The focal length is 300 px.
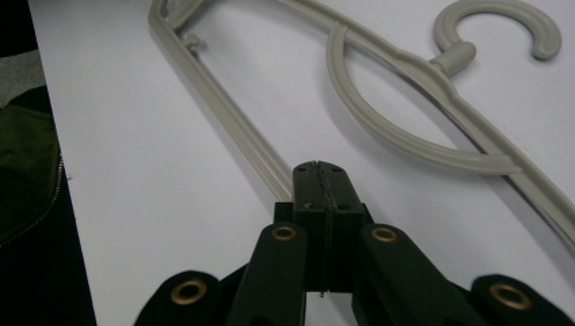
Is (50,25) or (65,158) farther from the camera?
(50,25)

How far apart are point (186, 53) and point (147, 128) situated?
0.185 feet

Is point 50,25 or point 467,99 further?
point 50,25

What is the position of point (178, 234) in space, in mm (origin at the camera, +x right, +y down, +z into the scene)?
(-53, 34, 144)

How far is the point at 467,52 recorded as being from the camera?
0.16m

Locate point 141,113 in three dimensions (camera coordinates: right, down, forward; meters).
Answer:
(-0.089, -0.031, 0.180)

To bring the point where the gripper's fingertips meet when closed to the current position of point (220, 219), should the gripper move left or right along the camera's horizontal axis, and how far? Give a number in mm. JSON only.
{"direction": "left", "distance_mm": 41}

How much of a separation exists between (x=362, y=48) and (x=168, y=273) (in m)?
0.16

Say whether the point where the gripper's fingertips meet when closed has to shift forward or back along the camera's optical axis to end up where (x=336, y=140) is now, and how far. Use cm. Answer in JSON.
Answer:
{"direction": "forward", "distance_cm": 4.2}

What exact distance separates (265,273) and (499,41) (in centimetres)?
19.3

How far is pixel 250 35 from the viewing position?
0.645 feet

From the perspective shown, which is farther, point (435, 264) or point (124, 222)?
point (124, 222)

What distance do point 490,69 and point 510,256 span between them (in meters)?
0.10

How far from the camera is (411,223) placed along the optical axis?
132mm

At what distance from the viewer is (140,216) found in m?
0.15

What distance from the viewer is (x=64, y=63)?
210mm

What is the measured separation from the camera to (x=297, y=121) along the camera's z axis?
16.3cm

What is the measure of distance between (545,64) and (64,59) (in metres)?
0.31

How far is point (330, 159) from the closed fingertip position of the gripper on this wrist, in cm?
4.2

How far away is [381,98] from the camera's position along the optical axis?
0.531ft

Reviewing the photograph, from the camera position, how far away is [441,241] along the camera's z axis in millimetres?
127

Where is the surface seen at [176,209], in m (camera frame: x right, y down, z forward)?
(-0.056, 0.023, 0.150)

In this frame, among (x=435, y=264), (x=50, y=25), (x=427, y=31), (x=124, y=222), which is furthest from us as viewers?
(x=50, y=25)

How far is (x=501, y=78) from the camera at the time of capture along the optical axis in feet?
0.52

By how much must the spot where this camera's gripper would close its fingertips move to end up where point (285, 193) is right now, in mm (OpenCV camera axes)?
(-9, 6, 30)

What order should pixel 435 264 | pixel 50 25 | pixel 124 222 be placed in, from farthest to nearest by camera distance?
pixel 50 25 → pixel 124 222 → pixel 435 264

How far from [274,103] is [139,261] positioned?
108 mm
